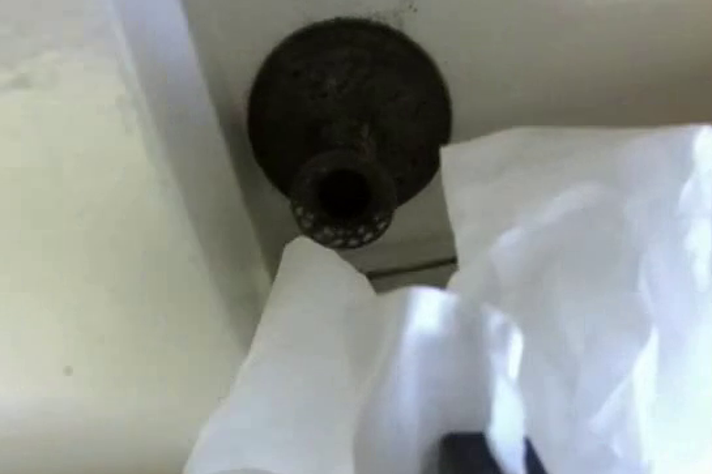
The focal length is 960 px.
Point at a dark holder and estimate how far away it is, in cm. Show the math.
Location: (350, 106)
Opposite edges: (269, 178), (438, 69)
Apparent size = sqrt((438 - 269)**2 + (178 - 69)**2) = 201 px
Physical size ~ 9.3 cm
Distance from the camera = focal length * physical size / apparent size = 960 * 9.3 / 201 = 44.4 cm
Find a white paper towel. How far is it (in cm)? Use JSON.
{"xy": [618, 337], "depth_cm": 16.4}
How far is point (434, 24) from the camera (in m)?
0.42
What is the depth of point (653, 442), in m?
0.16
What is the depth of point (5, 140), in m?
0.24
